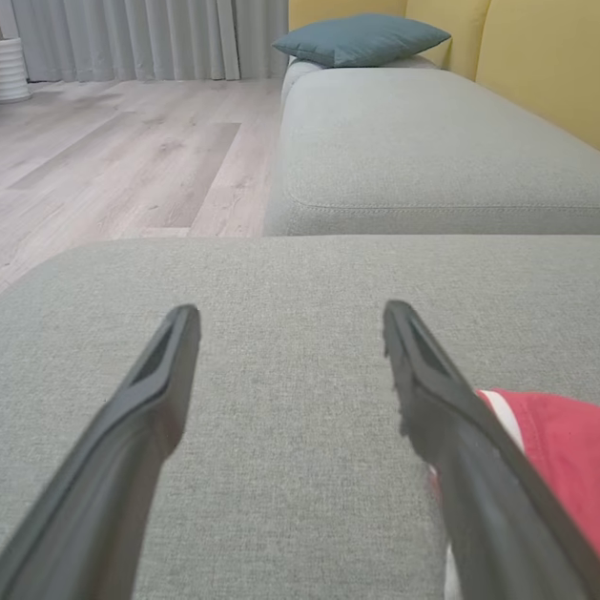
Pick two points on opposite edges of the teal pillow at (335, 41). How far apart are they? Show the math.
Real span: about 65.5 cm
Opposite edges: (273, 44), (449, 36)
Span in pixels = sqrt((449 - 273)^2 + (44 - 36)^2) = 176 px
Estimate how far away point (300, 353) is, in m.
0.30
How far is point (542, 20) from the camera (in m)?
1.07
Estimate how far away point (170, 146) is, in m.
2.04
